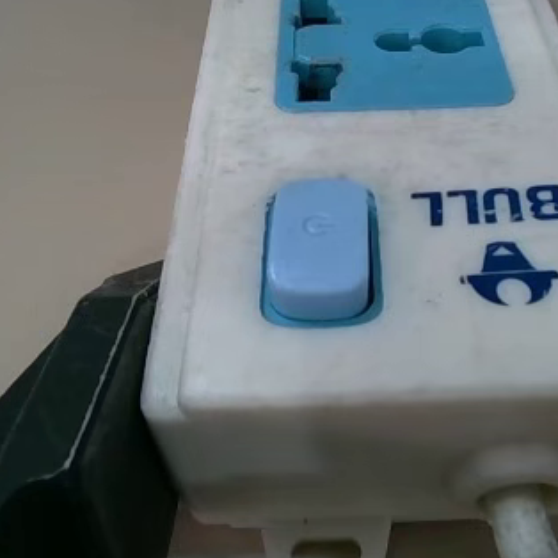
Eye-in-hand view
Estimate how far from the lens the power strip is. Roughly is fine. 68 millimeters
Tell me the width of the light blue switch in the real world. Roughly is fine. 10 millimeters
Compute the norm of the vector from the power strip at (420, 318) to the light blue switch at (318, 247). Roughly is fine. 12 millimeters
